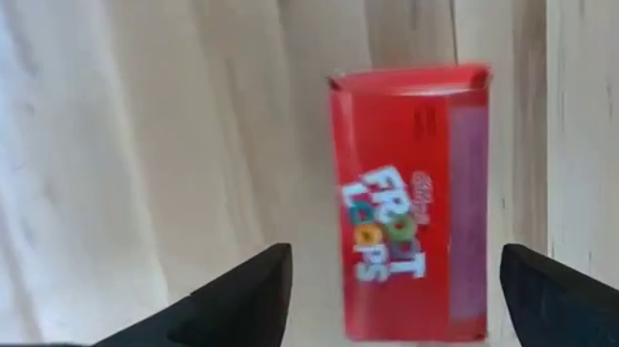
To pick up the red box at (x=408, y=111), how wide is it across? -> ~3.6 centimetres.
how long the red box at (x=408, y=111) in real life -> ~6.9 centimetres.
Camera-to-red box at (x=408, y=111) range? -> ~9.6 centimetres.
